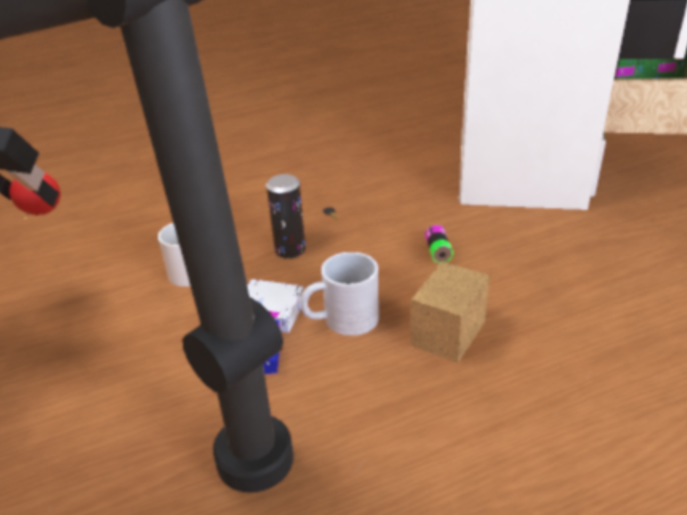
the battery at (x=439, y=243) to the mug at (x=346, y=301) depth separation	152 mm
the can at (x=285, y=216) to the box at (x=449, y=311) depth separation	197 mm
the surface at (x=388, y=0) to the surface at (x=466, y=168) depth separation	1203 mm
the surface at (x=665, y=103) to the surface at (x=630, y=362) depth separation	197 mm
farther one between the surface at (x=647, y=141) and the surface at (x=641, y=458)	the surface at (x=647, y=141)
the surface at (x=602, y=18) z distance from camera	975 mm
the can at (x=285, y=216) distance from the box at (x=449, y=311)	325 mm
